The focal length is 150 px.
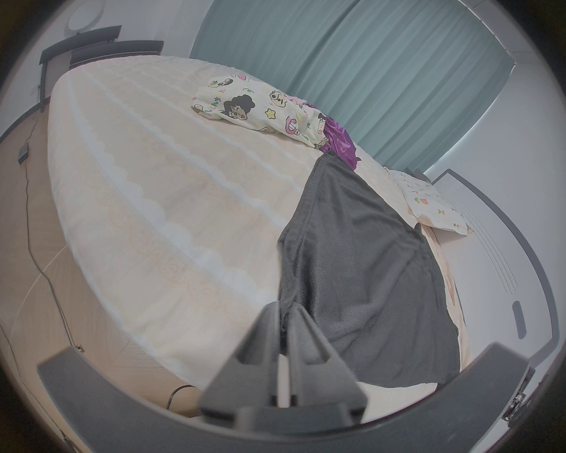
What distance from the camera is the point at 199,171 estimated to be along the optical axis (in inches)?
5.48

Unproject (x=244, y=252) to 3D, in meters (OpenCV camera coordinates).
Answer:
(-0.030, 0.020, 0.117)

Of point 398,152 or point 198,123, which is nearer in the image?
point 198,123

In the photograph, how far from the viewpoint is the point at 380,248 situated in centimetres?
23.0

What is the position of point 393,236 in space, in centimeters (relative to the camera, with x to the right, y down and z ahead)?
(23.7, 2.2, 28.3)

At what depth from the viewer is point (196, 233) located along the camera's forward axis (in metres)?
0.106

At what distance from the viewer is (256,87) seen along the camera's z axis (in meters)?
0.232

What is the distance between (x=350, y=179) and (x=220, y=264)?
333 mm

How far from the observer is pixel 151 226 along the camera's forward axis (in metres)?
0.090

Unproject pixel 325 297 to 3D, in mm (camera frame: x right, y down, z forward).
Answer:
(37, 62, 124)

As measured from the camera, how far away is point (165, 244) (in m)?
0.089

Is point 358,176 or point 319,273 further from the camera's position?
point 358,176

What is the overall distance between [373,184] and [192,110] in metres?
0.553

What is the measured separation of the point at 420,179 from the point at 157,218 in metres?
1.745

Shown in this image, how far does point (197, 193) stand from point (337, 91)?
1.689m

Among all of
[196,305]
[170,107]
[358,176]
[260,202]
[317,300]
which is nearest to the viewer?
[196,305]

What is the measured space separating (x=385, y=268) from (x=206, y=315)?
24.1 centimetres

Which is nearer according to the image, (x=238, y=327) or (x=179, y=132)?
(x=238, y=327)

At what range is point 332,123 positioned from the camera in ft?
1.363

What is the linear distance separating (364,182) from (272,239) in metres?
0.322

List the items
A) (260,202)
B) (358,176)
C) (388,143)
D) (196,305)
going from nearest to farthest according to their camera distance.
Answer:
(196,305), (260,202), (358,176), (388,143)

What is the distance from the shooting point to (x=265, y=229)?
0.141m

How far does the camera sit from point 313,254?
14.3 cm
